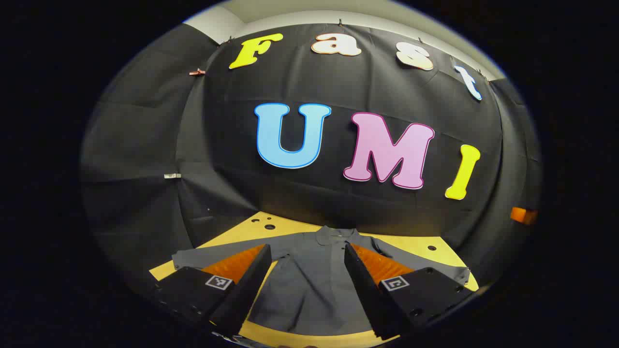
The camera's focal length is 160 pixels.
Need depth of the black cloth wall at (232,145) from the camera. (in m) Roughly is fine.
0.72 metres from the camera.
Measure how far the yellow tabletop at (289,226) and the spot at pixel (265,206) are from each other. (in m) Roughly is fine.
Approximately 0.21 metres.
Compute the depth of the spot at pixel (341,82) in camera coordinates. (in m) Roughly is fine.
Roughly 0.53 metres from the viewpoint.
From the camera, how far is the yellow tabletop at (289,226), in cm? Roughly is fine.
Roughly 70 centimetres.
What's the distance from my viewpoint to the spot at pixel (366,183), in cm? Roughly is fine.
It's 64 centimetres away.
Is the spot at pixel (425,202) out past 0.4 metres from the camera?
Yes
